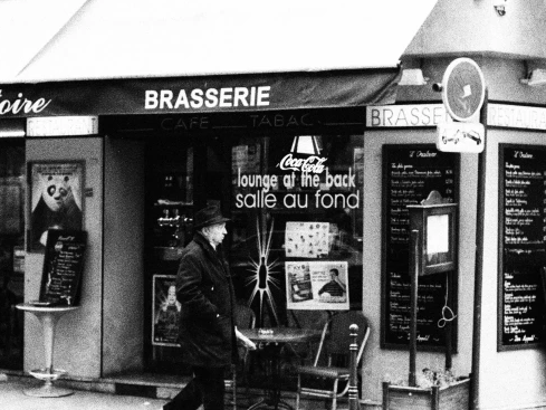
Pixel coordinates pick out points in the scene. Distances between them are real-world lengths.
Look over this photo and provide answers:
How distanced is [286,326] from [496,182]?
273cm

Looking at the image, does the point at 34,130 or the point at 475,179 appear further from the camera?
the point at 34,130

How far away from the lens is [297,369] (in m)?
11.3

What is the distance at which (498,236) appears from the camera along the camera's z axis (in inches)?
429

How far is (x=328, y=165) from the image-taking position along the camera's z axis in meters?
11.9

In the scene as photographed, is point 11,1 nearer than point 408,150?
No

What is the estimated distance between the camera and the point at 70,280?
1284cm

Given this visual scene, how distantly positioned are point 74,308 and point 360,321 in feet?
11.0

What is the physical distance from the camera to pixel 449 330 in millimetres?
10693

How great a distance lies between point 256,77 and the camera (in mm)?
10451

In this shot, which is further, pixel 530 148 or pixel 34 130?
pixel 34 130

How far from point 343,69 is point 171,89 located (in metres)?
1.73

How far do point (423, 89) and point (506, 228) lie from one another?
148 centimetres

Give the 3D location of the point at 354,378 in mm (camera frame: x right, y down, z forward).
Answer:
(611, 1297, 8959)

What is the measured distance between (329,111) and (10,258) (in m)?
4.56

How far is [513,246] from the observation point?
36.1 feet

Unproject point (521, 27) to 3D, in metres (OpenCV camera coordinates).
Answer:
(2.28, -1.63, 10.97)

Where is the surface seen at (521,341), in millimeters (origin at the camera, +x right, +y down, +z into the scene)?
(2299, 1258, 11030)

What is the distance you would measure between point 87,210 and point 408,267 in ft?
12.6

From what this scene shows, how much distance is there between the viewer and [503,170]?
10921 millimetres

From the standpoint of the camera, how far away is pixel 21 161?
13.9 meters
